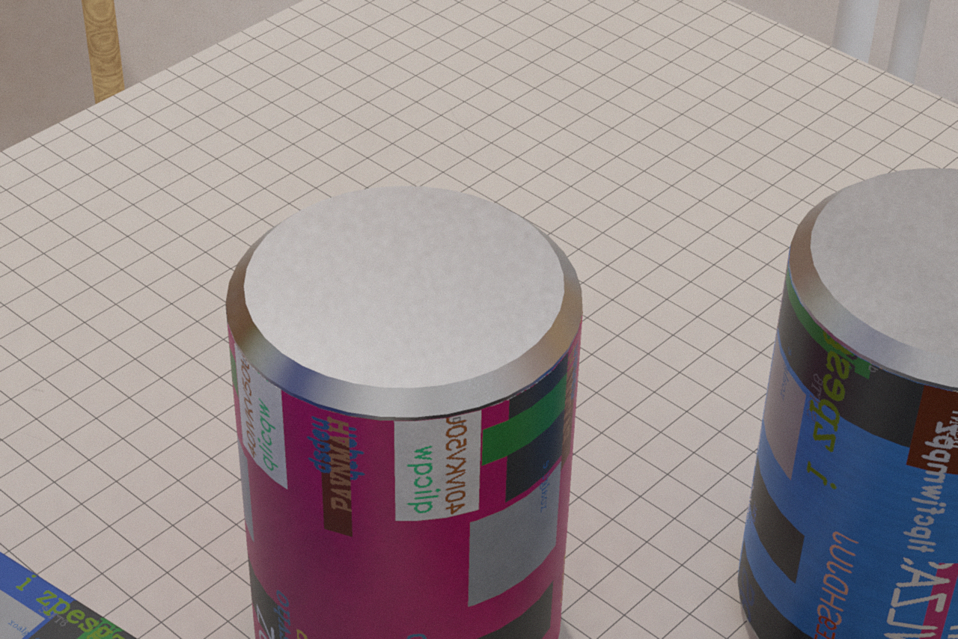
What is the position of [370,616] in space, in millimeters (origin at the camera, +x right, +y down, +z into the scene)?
(-23, 63, 401)

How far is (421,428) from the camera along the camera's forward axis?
1.195ft

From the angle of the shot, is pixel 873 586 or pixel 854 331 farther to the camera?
pixel 873 586

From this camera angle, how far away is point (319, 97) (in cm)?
63.6

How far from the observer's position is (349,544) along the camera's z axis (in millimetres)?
387

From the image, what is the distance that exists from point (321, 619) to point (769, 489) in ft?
0.347

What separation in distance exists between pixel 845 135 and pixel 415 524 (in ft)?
0.974

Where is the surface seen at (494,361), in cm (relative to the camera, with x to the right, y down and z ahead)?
(0.3, 0.8, 36.9)

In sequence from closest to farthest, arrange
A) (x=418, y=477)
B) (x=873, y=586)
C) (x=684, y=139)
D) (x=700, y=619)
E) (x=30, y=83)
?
(x=418, y=477) → (x=873, y=586) → (x=700, y=619) → (x=684, y=139) → (x=30, y=83)

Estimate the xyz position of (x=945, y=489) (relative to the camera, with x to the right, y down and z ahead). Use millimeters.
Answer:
(97, 35, 389)

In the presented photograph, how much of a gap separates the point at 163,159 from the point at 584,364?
164 mm

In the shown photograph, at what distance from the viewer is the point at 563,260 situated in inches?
15.60

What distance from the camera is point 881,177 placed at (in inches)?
16.48

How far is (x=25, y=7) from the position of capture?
197.1 centimetres

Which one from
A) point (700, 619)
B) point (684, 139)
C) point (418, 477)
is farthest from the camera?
point (684, 139)

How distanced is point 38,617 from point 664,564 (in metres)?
0.188

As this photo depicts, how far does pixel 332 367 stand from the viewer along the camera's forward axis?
0.367 metres

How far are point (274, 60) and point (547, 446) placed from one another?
302 mm

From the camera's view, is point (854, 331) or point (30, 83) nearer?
point (854, 331)

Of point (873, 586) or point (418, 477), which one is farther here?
point (873, 586)

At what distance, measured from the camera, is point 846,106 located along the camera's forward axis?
2.093ft

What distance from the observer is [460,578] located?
0.395m

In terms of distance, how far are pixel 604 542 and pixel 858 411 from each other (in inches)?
4.41
